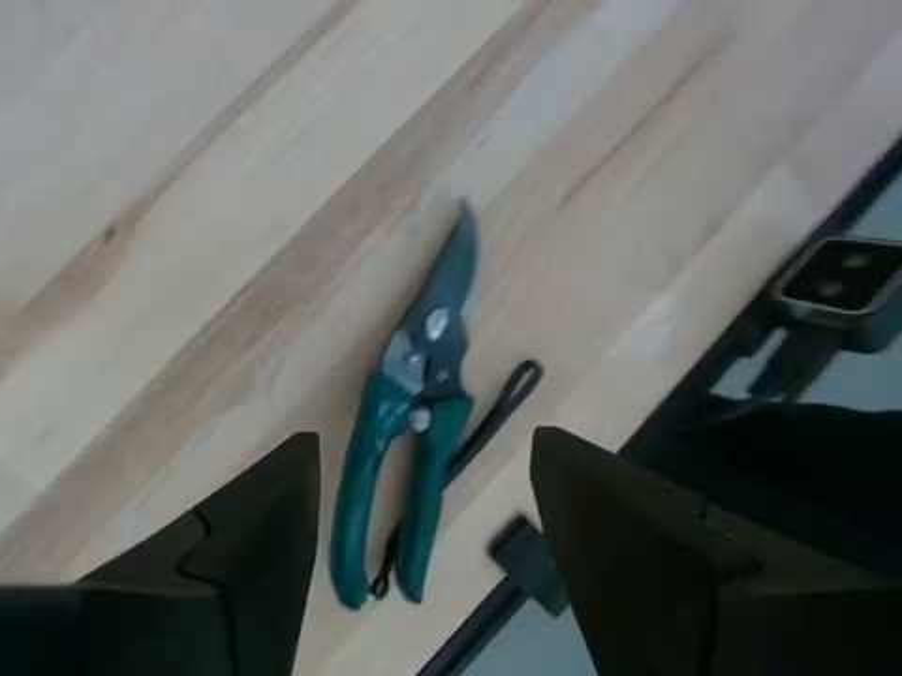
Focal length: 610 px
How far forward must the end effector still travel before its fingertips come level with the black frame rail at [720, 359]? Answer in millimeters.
About 190 mm
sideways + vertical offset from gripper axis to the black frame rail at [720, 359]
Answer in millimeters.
Right: 170 mm, down: 57 mm
